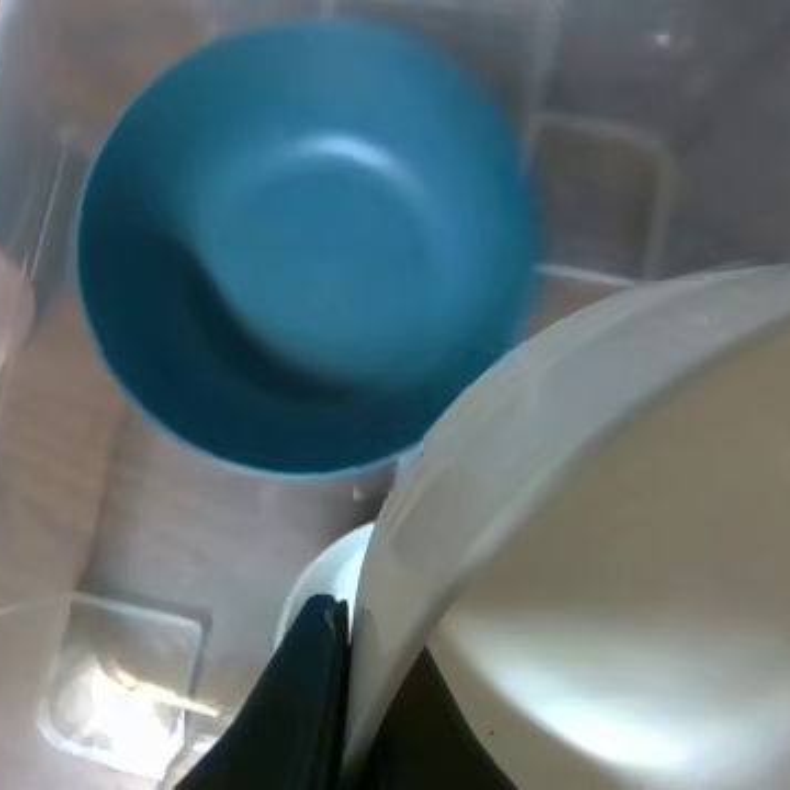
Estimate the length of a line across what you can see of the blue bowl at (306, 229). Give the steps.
Actual span ~ 16.1 cm
Opposite edges: (144, 409), (462, 75)
Apparent span = sqrt((462 - 144)**2 + (409 - 75)**2) = 461 px
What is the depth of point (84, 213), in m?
0.24
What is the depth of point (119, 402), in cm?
35.3
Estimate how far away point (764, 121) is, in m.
0.34
